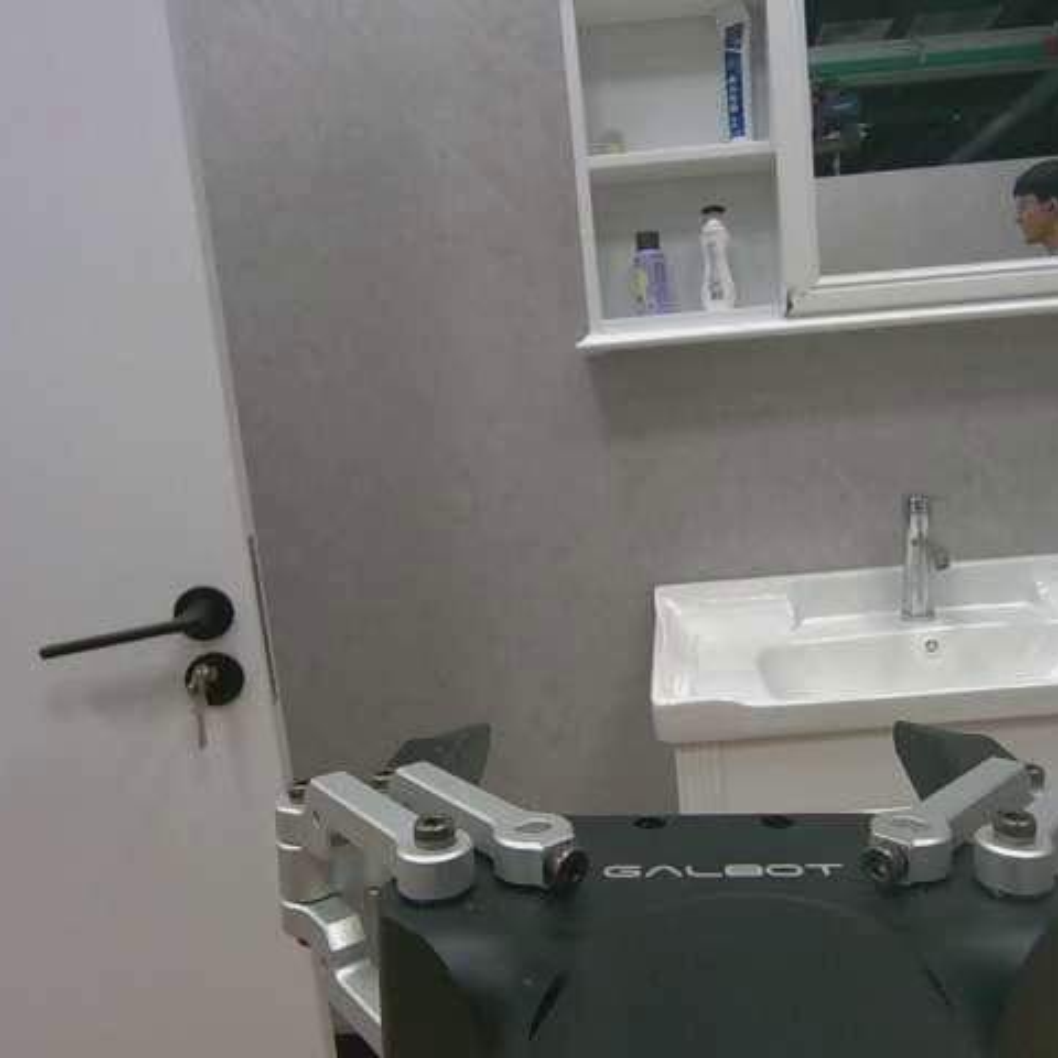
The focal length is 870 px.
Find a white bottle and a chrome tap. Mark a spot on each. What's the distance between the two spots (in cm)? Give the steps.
White bottle: pixel (717, 281), depth ≈ 122.8 cm
Chrome tap: pixel (926, 556), depth ≈ 127.9 cm
Difference in the image plane ≈ 50.2 cm
Depth difference = 127.9 − 122.8 = 5.1 cm
Straight-line distance = √(difference in the image plane² + depth difference²) = √(50.2² + 5.1²) = 50.5 cm
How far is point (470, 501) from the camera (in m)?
1.365
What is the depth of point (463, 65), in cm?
126.5
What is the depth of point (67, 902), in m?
0.846
